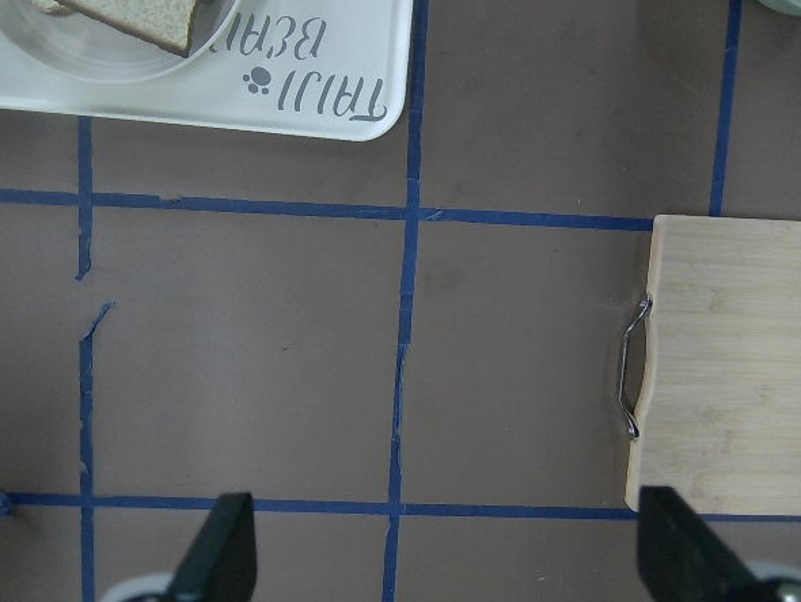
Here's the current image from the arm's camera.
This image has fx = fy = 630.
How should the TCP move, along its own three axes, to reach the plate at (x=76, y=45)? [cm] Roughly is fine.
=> You'd move 24 cm left, 19 cm up and 32 cm forward.
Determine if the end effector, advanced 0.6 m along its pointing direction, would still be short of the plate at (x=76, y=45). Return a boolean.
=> False
